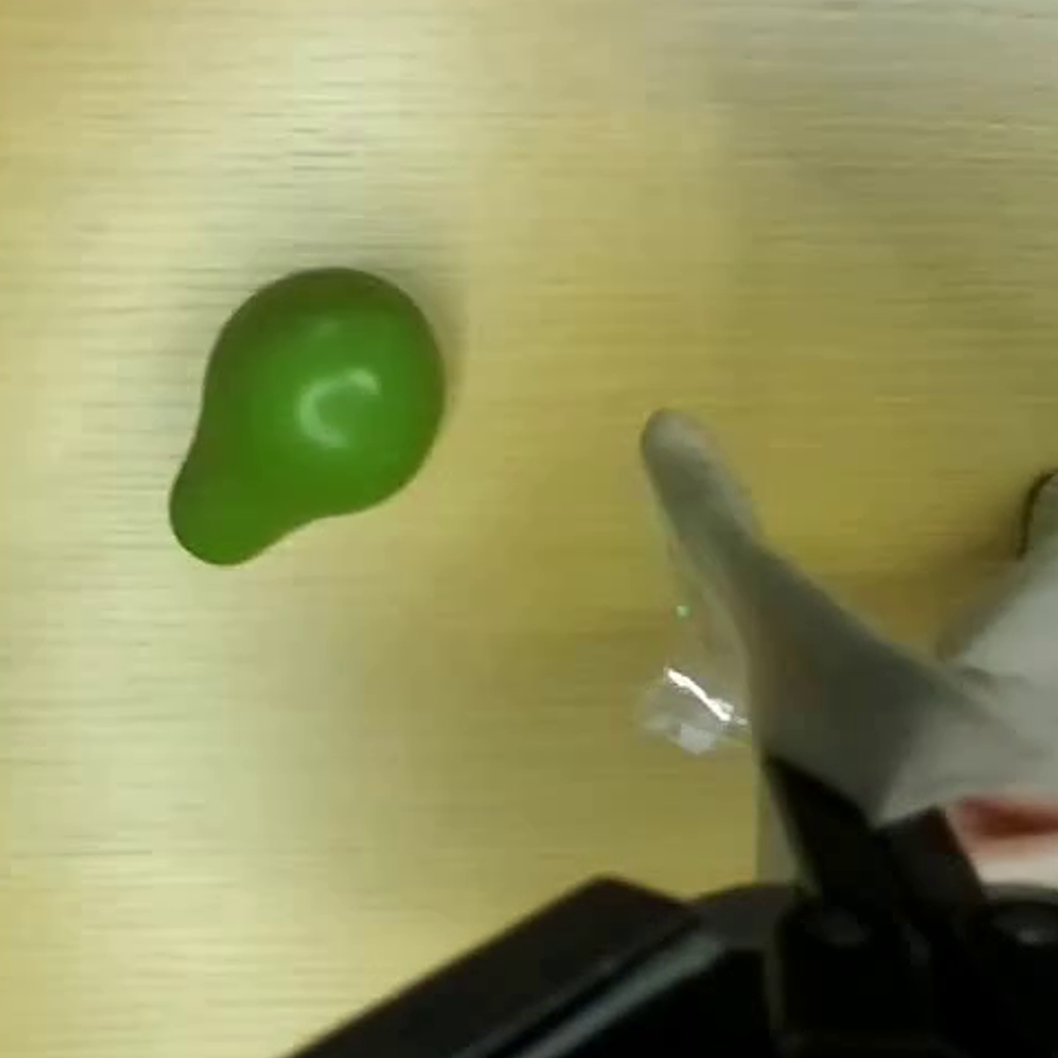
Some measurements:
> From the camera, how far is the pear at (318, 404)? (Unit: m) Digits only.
0.420
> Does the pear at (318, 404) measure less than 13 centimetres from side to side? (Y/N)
Y
